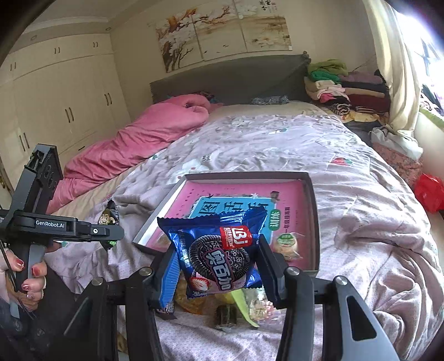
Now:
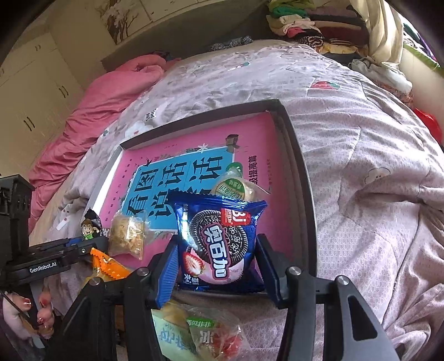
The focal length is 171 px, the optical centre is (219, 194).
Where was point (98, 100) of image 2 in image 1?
[154, 125]
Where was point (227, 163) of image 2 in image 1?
[271, 209]
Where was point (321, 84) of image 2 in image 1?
[339, 159]
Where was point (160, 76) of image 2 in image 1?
[206, 119]
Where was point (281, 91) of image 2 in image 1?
[309, 163]
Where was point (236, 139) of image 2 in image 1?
[277, 194]
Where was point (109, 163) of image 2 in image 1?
[175, 187]
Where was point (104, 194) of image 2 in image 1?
[166, 209]
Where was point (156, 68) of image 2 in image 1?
[204, 110]
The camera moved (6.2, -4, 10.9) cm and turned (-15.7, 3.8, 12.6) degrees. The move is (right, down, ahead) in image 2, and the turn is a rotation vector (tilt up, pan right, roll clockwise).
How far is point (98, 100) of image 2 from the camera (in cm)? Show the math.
Match in image 1: (154, 125)
Lens distortion: too large to triangulate
Depth by eye ~ 51.7 cm
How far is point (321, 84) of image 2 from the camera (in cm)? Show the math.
Match in image 1: (339, 159)
Lens distortion: too large to triangulate
Depth by eye ~ 26.4 cm
